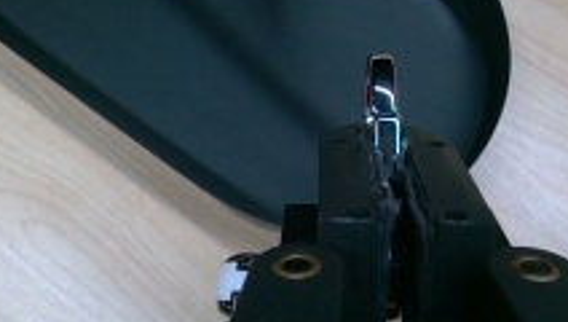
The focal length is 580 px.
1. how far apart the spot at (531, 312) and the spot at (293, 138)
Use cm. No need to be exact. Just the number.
20
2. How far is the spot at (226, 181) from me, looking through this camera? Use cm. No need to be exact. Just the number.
26
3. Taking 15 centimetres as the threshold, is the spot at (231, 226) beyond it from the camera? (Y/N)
Y
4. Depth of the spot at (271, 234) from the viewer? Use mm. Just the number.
252
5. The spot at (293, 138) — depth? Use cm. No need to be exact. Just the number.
26
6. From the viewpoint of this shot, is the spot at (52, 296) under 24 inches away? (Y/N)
Y
